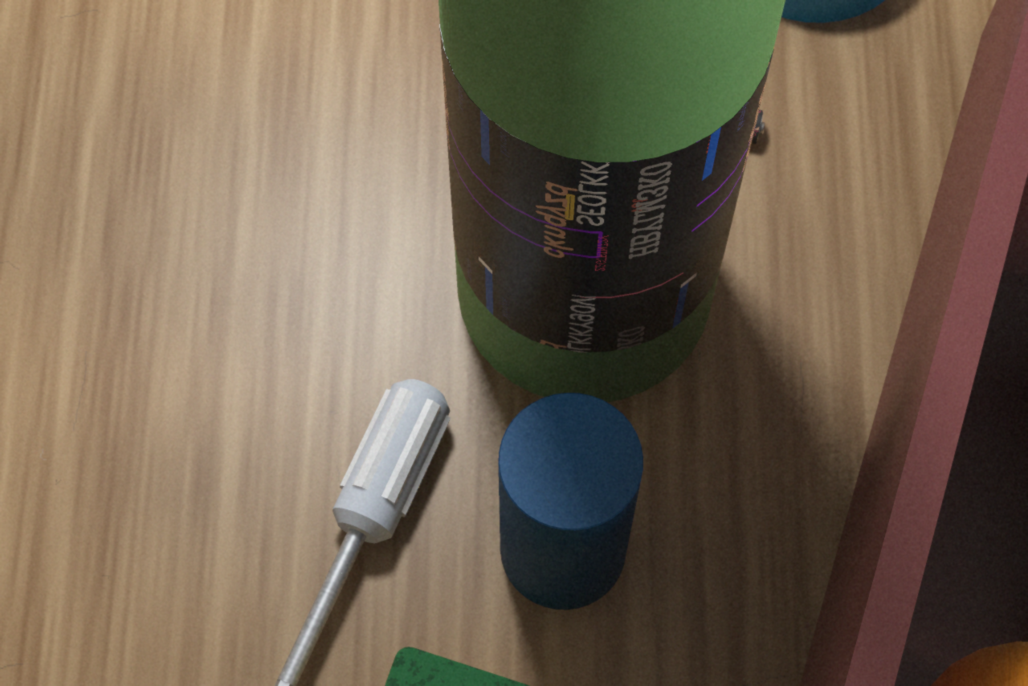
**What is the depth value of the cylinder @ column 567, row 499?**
Estimated at 46.2 cm.

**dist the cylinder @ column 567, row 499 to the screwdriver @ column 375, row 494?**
Roughly 8.0 cm.

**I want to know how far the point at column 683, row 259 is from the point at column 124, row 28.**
Just about 22.2 cm.

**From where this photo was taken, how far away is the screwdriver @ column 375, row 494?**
Depth: 52.4 cm.

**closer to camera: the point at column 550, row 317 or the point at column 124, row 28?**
Going with the point at column 550, row 317.

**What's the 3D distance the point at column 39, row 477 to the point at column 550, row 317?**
About 15.9 cm apart.

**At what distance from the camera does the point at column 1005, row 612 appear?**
Approximately 52.8 cm.

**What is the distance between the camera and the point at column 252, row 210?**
It's roughly 57.8 cm from the lens.

